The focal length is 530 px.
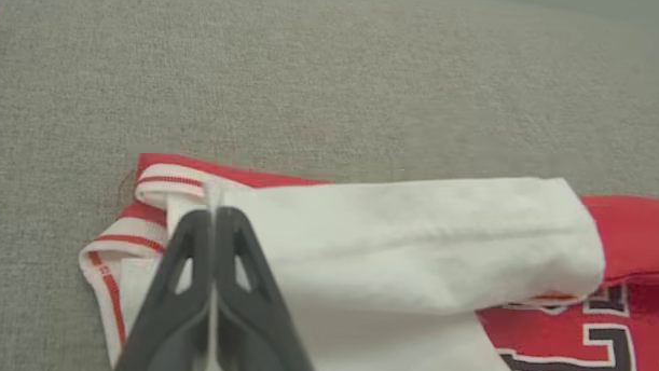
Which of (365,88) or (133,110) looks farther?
(365,88)

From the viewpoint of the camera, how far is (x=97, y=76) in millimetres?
243

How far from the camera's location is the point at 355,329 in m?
0.180

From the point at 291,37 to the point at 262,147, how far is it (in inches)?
4.20

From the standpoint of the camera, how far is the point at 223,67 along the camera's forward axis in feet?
0.914

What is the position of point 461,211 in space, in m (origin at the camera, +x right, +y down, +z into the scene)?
(0.044, 0.009, 0.197)

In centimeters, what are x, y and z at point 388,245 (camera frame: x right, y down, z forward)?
(1.9, 2.0, 18.3)

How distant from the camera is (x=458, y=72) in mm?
348

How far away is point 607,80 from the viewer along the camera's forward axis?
0.406 meters

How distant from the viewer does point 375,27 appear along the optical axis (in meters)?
0.365

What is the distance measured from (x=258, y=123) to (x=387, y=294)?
0.115 meters

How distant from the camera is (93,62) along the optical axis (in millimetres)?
248

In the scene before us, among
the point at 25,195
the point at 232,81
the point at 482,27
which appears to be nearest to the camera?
the point at 25,195

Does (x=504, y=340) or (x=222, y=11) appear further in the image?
(x=222, y=11)

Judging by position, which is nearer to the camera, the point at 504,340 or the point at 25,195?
the point at 25,195

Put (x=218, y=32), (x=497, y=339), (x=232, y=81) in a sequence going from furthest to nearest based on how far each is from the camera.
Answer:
(x=218, y=32) → (x=232, y=81) → (x=497, y=339)

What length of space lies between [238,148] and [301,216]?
75 mm

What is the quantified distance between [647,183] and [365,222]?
0.210 meters

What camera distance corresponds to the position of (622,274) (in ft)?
0.765

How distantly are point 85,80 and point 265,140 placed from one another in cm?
9.3

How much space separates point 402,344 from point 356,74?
6.72 inches

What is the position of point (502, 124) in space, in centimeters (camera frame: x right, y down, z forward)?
(9.2, -3.4, 32.0)

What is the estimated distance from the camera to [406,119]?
295mm
